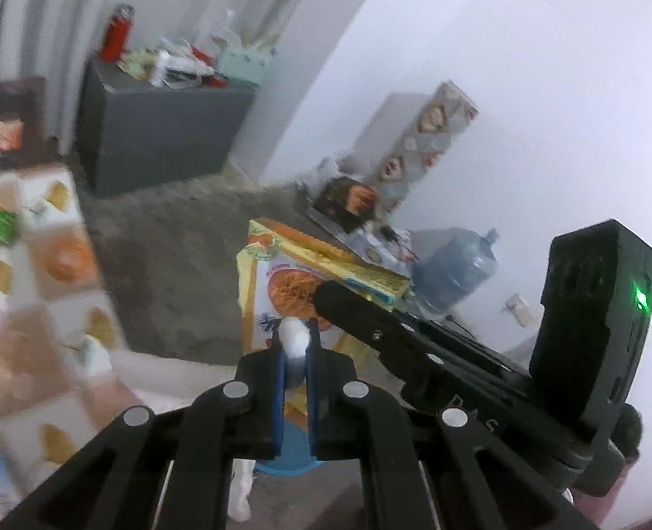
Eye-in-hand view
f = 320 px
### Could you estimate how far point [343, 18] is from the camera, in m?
0.855

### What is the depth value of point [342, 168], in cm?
152.7

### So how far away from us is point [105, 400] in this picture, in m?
0.225

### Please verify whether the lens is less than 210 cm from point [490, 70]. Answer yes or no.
Yes

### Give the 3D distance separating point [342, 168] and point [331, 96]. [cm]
42.8

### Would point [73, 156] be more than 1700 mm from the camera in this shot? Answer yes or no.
No

